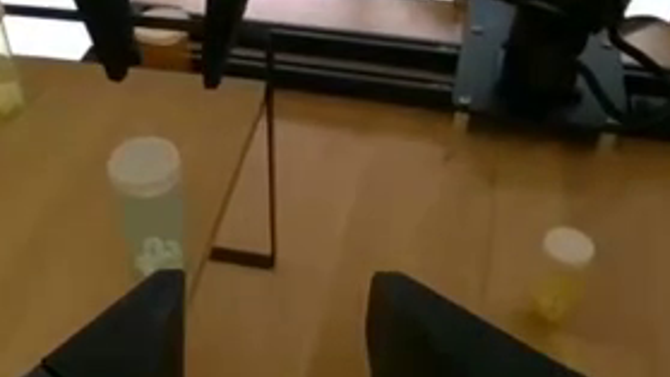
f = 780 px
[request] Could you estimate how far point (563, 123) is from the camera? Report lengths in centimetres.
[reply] ~61.3 cm
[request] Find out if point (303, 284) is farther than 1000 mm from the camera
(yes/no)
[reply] no
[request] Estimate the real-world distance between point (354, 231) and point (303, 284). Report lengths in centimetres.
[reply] ~6.0 cm
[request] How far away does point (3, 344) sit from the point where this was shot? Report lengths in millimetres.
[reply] ~289 mm
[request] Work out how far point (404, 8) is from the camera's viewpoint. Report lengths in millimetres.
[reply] ~763 mm
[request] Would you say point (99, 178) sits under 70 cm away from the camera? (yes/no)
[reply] yes
